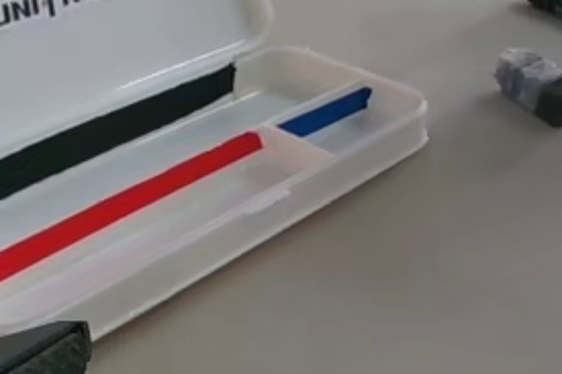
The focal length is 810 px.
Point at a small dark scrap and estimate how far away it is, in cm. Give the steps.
Pixel: (536, 84)
Edge pixels: (524, 106), (552, 61)
Apparent size = sqrt((552 - 524)**2 + (106 - 61)**2) = 53 px
Real size ~ 2.3 cm
Distance = focal length * real size / apparent size = 810 * 2.3 / 53 = 35.2 cm
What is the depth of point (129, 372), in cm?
22.7
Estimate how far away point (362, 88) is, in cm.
34.1
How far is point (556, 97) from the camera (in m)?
0.333
